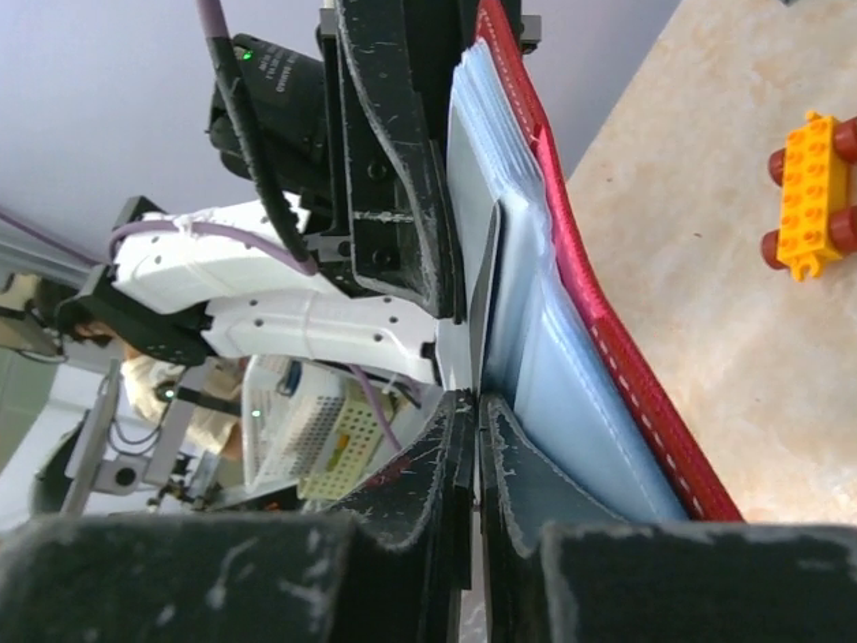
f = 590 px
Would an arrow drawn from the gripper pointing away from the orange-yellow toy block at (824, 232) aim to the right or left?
left
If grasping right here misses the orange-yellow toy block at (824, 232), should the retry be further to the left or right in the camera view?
right
